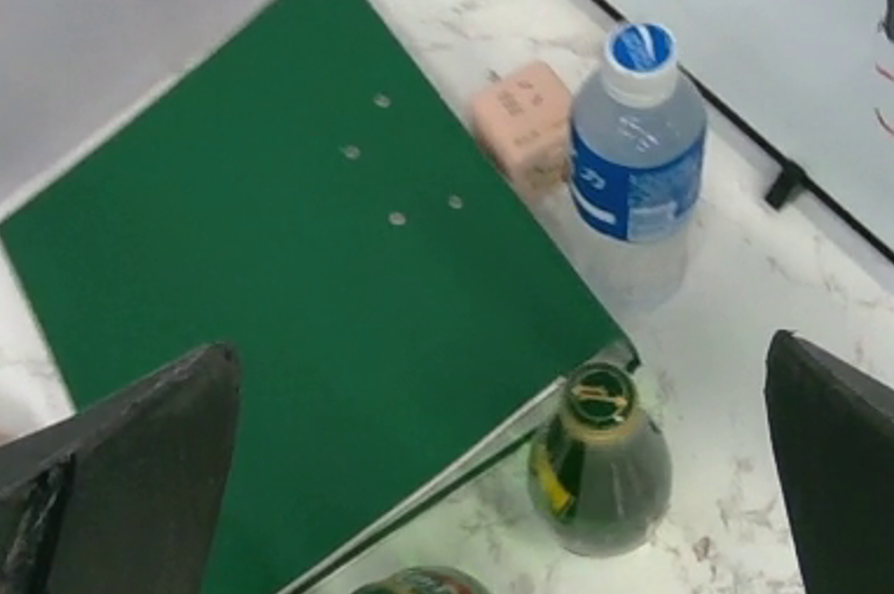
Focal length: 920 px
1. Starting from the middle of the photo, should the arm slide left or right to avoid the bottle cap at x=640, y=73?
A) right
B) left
B) left
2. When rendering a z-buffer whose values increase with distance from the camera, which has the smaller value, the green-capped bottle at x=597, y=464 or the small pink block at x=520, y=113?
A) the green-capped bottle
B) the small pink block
A) the green-capped bottle
